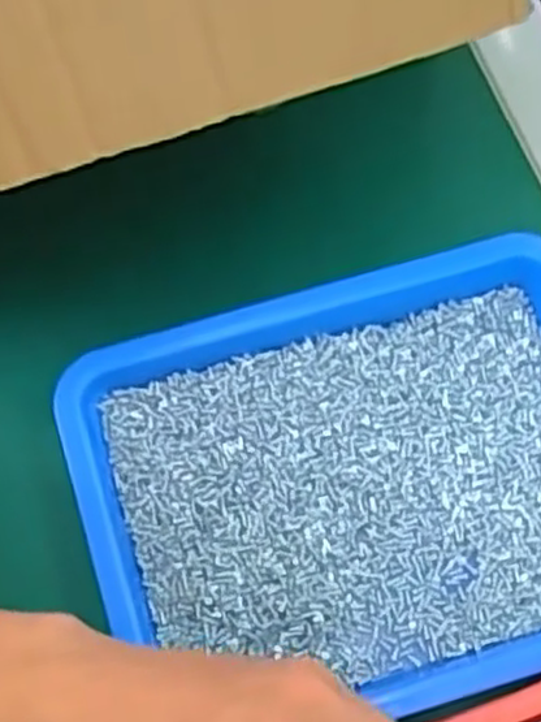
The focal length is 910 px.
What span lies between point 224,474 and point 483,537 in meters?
0.109

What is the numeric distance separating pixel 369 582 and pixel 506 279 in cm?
14.3

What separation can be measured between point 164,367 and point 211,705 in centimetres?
17.9

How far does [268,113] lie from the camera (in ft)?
1.340

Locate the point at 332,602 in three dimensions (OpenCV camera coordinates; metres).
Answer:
(0.024, 0.097, 0.354)

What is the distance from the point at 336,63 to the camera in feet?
1.093

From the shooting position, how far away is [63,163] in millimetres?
325

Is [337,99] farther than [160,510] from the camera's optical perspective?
Yes

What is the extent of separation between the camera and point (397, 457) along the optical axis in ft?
1.232

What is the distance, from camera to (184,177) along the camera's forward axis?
41.4cm

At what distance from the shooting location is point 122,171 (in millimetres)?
408

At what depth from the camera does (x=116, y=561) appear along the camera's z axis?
36.2 centimetres

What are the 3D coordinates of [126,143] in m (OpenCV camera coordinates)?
(-0.046, -0.069, 0.327)

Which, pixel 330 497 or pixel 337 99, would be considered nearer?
pixel 330 497

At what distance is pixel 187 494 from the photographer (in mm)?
369

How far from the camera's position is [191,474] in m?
0.373

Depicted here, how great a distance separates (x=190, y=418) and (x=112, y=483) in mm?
41

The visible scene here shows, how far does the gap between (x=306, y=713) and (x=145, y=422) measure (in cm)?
18.0

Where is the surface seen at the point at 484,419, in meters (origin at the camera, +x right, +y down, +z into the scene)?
(0.090, 0.025, 0.380)

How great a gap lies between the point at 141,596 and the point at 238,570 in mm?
39
